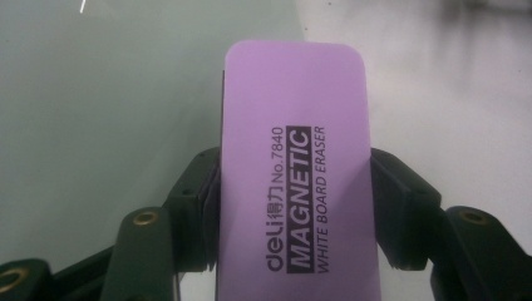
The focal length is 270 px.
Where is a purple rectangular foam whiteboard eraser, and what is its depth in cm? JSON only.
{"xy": [297, 245], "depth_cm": 7.3}
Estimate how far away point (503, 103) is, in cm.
20.7
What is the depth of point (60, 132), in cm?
18.3
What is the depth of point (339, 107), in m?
0.081
